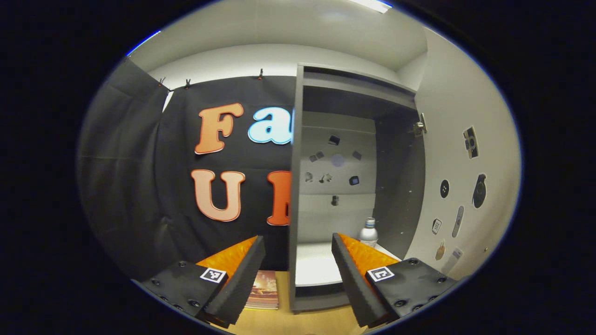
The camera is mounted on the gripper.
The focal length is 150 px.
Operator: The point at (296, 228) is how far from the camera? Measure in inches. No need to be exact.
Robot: Somewhere near 10 inches.
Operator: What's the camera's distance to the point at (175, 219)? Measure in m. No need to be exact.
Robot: Looks like 0.60 meters.
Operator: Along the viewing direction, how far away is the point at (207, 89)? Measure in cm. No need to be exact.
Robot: The camera is 71 centimeters from the point at (207, 89).
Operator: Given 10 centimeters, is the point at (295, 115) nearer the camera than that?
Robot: no
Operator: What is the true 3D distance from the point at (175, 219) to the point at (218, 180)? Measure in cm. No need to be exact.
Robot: Somewhere around 43 centimeters.
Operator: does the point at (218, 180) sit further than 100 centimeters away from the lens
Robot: no
